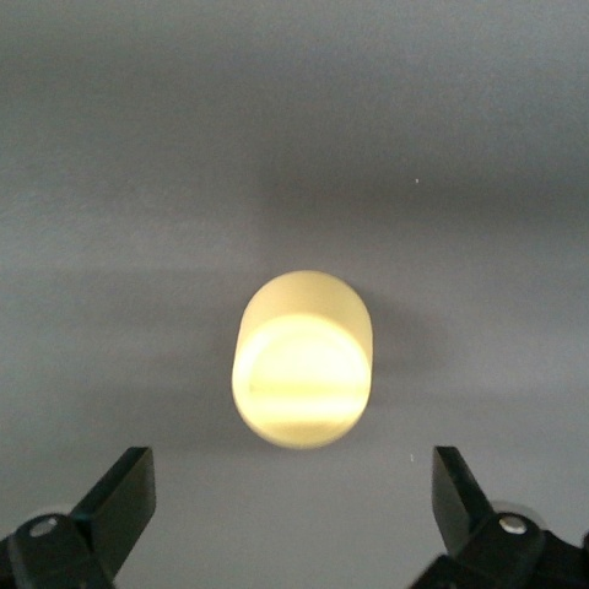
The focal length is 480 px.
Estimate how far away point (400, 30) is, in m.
0.249
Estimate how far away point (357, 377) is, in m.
0.186
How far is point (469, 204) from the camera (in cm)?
26.3
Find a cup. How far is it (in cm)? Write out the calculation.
Pixel: (302, 374)
Edge pixels: (235, 352), (372, 367)
Span in pixels = sqrt((372 - 235)^2 + (367 - 352)^2) = 138 px
Actual span: about 5.6 cm
Distance from the camera = focal length * actual span / span in pixels = 480 * 5.6 / 138 = 19.5 cm
